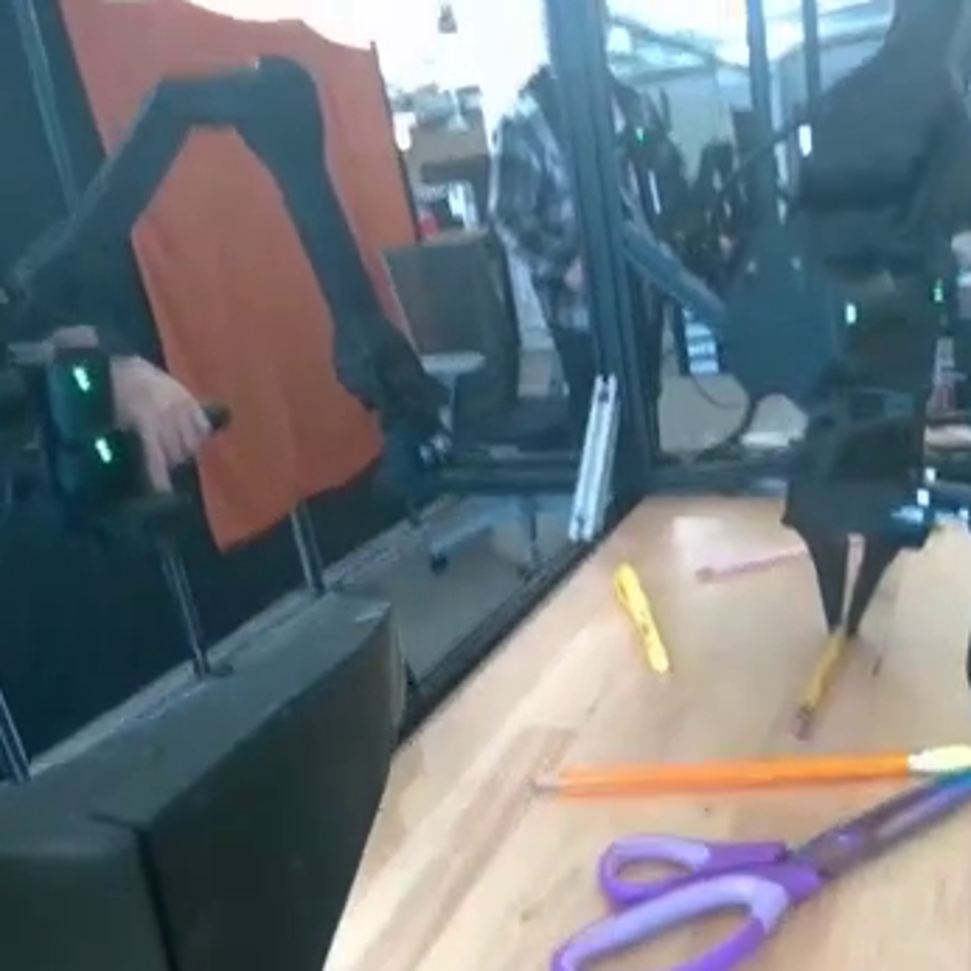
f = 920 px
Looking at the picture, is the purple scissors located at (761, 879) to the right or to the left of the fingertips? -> right
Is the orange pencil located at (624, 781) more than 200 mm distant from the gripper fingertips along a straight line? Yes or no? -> yes
